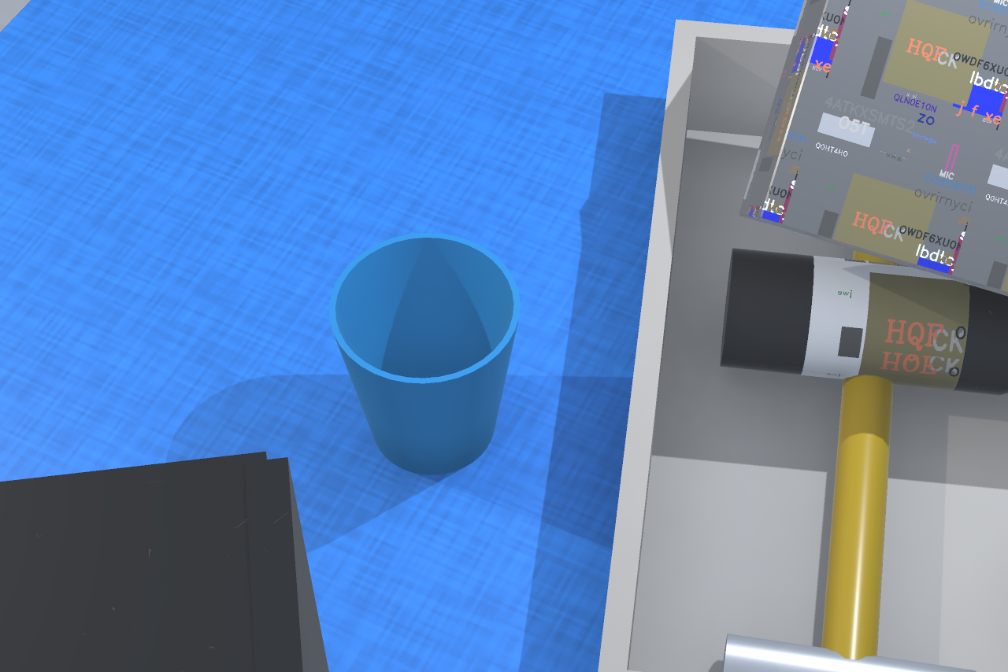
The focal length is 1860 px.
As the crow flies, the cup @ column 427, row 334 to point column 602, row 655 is 8.6in.
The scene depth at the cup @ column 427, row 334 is 36.4in.
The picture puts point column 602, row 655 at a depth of 30.3in.
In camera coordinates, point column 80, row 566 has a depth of 22.3in.
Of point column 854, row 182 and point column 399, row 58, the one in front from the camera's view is point column 854, row 182.
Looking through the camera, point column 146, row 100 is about 42.2in away.
